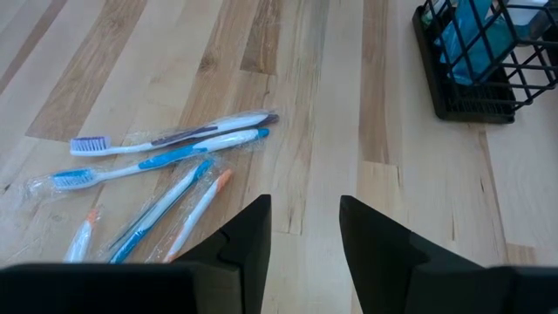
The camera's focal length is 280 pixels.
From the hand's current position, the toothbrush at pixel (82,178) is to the left.
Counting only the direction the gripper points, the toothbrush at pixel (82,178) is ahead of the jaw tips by 11.4 cm.
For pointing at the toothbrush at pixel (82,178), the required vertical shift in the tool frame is down.
